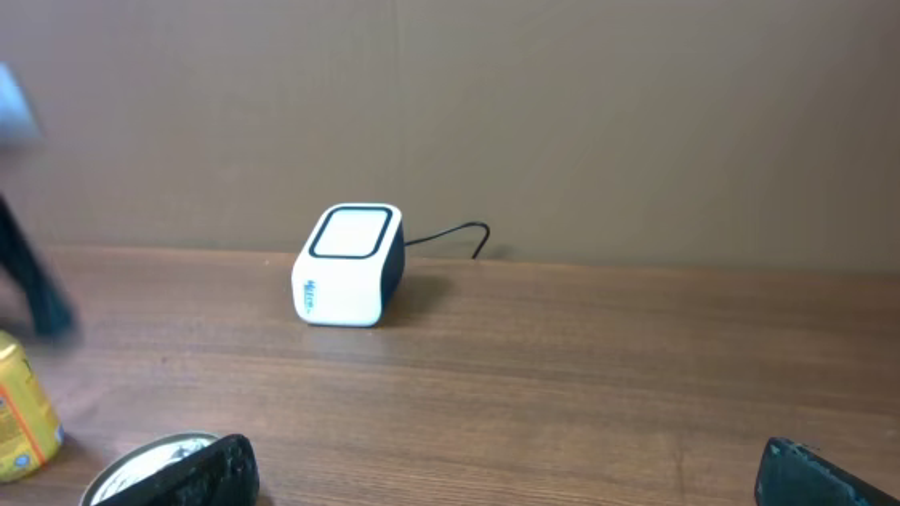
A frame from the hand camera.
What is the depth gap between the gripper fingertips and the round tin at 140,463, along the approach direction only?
15.8 cm from the fingertips.
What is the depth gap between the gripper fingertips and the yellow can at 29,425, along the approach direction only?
19.1 cm from the fingertips.
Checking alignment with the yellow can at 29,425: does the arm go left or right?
I'd say left.
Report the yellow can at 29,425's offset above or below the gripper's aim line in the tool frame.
Move the gripper 16.2 cm down.
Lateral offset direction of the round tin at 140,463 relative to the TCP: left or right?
Looks like left.
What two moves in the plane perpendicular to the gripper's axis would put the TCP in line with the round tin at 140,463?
It's 22.0 cm left and 16.1 cm down.
